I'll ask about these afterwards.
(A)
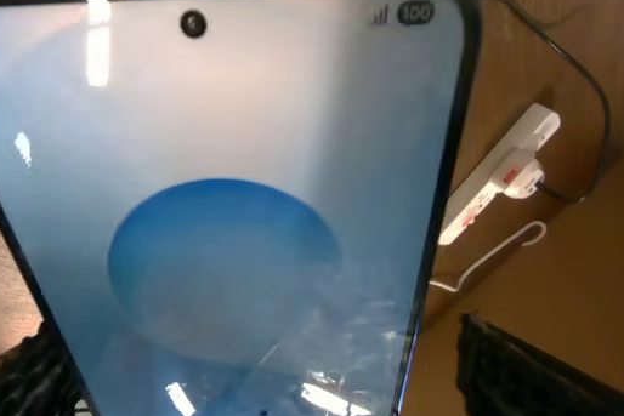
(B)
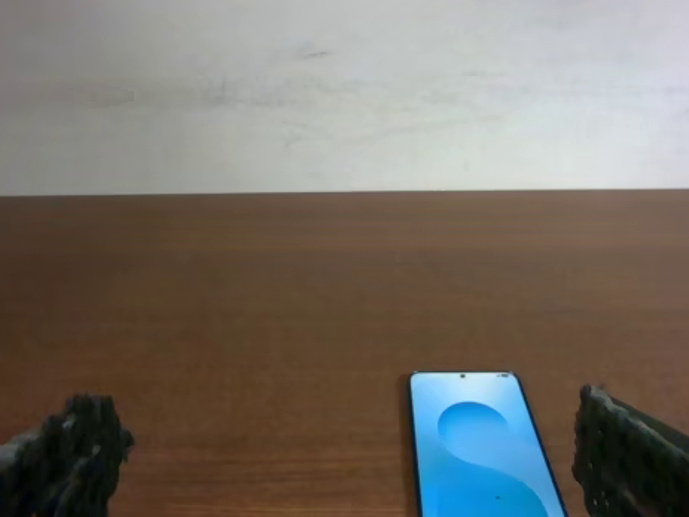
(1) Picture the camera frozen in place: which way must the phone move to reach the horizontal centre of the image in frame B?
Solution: Left
